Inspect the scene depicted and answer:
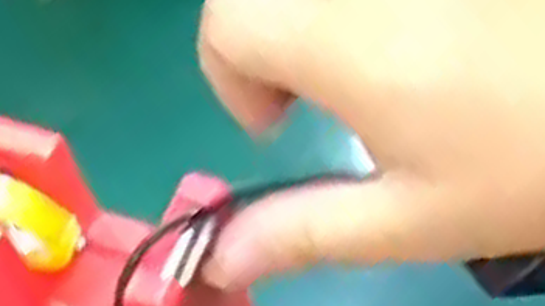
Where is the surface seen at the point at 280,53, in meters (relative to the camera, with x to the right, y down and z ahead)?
(0.002, -0.023, 0.262)

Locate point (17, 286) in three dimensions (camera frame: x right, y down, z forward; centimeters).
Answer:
(-7.7, 4.1, 34.6)

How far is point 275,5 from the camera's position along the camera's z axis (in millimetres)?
264

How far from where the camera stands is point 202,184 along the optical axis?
344 millimetres

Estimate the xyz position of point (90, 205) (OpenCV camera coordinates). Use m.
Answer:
(-0.060, 0.017, 0.378)

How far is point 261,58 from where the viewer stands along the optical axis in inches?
10.38

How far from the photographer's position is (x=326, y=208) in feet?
0.864

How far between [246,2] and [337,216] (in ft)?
0.176

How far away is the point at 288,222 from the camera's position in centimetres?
26.6

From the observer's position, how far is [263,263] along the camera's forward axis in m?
0.268

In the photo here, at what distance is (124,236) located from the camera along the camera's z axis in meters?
0.379

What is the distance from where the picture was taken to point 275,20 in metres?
0.264

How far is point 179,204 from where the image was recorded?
1.117 ft
